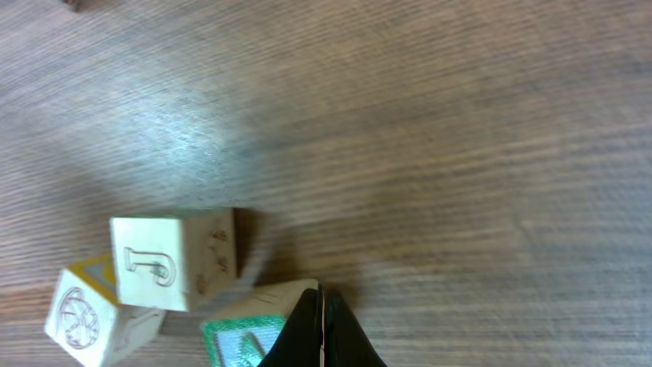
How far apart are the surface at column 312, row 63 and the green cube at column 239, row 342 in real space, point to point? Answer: 0.092 m
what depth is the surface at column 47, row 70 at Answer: 0.158 m
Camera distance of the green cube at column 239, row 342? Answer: 0.091 m
